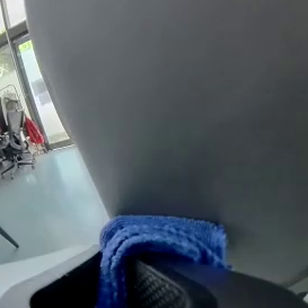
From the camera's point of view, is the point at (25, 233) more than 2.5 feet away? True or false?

True

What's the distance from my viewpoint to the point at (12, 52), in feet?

8

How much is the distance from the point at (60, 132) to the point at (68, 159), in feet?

3

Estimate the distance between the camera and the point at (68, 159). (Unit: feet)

8

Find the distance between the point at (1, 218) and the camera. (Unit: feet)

4

